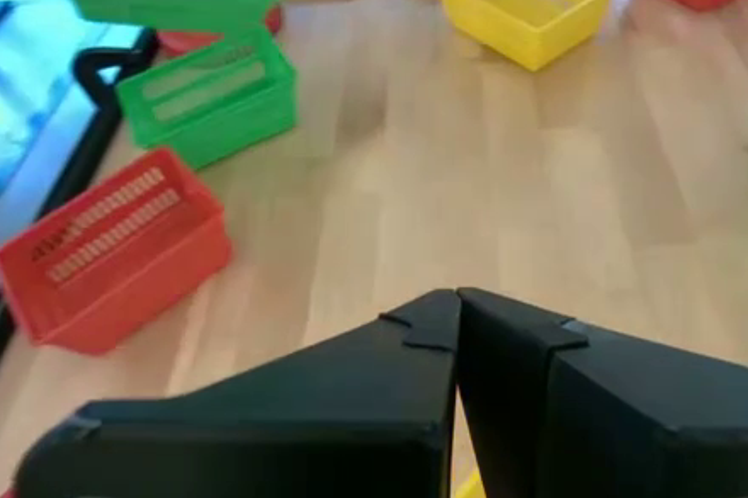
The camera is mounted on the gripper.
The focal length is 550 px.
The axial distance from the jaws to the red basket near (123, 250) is 33.6 centimetres.
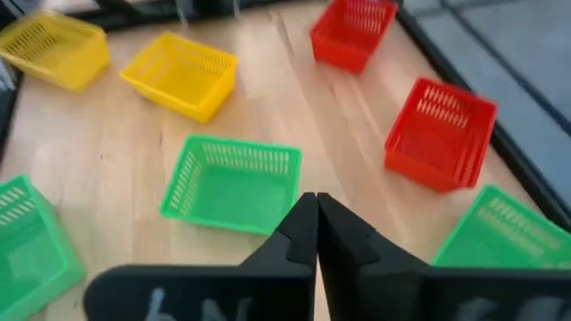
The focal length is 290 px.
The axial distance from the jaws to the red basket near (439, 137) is 32.5 centimetres.
